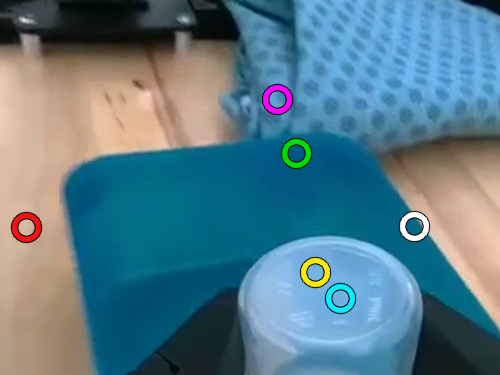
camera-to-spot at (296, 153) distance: 0.231 m.
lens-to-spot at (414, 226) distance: 0.199 m.
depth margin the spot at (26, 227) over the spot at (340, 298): 0.170 m.
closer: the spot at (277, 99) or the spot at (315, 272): The spot at (315, 272).
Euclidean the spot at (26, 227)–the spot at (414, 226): 0.183 m.
